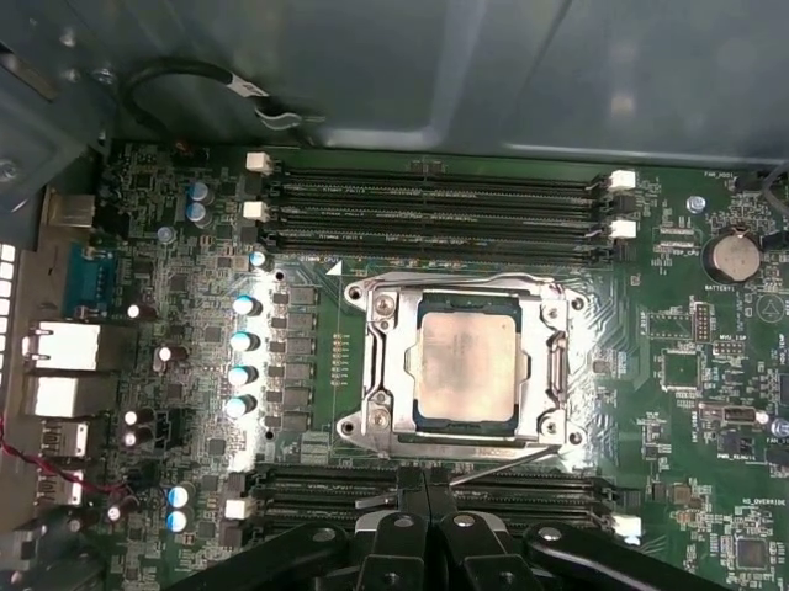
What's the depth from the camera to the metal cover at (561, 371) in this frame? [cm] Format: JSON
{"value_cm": 19.8}
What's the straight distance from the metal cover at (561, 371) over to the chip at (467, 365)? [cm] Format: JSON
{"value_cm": 3.9}
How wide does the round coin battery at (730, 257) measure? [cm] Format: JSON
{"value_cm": 2.5}
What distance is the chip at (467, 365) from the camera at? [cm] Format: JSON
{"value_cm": 19.6}
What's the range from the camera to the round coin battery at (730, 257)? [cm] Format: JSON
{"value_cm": 20.3}
